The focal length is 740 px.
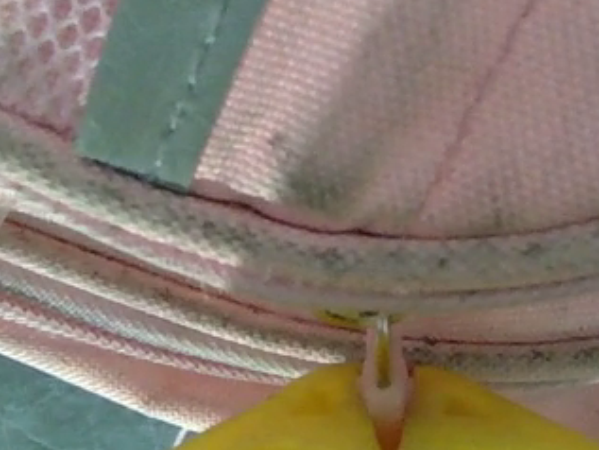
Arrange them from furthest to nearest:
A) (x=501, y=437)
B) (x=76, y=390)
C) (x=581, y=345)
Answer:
(x=76, y=390)
(x=581, y=345)
(x=501, y=437)

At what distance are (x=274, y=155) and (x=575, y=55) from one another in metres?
0.037

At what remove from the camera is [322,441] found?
7.6cm

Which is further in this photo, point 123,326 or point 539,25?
point 123,326

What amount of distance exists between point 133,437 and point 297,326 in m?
0.094

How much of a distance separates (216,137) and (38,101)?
21 millimetres

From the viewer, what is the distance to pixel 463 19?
0.079 meters

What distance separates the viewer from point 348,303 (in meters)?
0.093

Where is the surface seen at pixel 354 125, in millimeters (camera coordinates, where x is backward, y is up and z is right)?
(-85, 12, 6)

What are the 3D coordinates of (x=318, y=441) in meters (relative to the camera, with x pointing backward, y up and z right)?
(-0.076, -0.021, 0.002)

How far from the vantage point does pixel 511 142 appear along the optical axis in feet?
0.275

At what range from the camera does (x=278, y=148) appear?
0.088 metres

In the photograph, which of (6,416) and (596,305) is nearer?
(596,305)

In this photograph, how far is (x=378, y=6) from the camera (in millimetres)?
79

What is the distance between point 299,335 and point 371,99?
33 mm

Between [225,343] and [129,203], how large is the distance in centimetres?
2.4

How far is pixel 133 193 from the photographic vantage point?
9.0 centimetres

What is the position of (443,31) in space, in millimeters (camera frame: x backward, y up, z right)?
(-80, 22, 16)

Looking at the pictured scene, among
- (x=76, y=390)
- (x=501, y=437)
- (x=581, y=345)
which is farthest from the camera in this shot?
(x=76, y=390)

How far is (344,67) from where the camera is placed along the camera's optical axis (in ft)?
0.270

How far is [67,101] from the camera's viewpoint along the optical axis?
0.290 feet
